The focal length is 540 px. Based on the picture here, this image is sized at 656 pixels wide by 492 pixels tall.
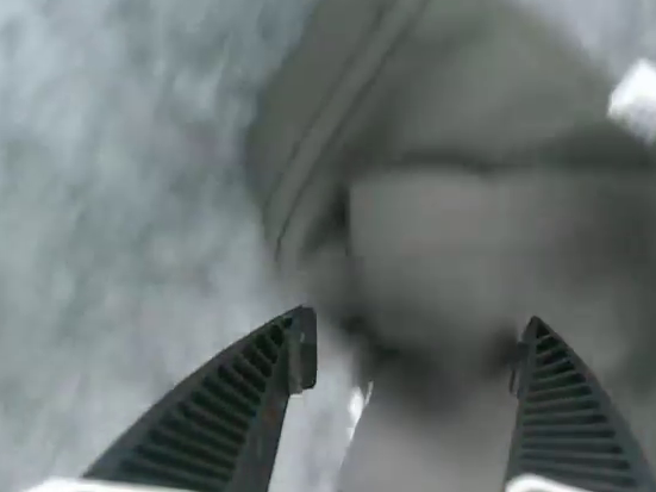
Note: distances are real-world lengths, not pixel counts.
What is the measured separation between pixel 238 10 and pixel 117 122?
0.042 metres

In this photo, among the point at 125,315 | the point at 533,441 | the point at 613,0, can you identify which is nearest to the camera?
the point at 533,441

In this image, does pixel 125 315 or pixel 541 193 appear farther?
pixel 125 315

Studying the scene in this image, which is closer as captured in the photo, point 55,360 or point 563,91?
point 563,91

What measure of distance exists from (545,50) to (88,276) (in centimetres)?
13.5

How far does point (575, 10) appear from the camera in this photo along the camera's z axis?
5.15 inches

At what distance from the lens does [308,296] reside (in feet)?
0.493

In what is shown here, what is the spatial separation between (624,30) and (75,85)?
0.138 metres

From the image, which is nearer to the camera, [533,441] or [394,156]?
[533,441]

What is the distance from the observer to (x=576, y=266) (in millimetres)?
136

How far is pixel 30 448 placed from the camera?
16.8cm

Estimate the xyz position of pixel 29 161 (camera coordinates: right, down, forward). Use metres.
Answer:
(-0.076, -0.022, 0.142)

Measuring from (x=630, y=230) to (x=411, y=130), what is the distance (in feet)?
0.203

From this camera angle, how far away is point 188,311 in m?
0.155

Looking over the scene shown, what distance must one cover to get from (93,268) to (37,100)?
4.5 cm

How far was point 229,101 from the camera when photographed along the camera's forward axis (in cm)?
13.7

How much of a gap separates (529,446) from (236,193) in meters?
0.094

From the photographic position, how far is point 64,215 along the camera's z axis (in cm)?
14.6

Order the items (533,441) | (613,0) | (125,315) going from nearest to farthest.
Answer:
(533,441)
(613,0)
(125,315)

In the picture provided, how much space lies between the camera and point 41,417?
0.164 metres

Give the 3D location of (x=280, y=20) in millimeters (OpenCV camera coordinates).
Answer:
(-12, -55, 132)

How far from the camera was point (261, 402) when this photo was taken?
10.0 centimetres

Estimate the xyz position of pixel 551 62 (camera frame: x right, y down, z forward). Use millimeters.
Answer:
(57, -47, 134)
